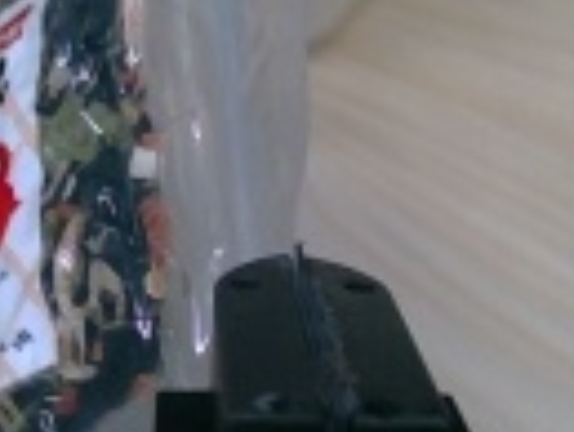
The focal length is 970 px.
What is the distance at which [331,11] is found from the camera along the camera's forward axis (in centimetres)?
35.6

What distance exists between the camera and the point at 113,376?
16.3 centimetres

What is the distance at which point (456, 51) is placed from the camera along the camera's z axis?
1.194 ft

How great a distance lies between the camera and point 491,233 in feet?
1.041

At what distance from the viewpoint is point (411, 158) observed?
336 mm

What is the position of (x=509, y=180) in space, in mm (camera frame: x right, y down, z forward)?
(73, -11, 329)

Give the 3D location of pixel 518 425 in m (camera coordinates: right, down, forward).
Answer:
(0.065, 0.060, 0.280)

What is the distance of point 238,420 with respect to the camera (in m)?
0.079

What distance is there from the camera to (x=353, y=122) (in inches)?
13.63

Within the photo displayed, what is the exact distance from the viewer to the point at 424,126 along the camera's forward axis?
1.129 feet

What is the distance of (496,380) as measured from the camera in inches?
11.35

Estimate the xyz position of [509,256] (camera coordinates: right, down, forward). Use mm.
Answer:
(69, 13, 312)
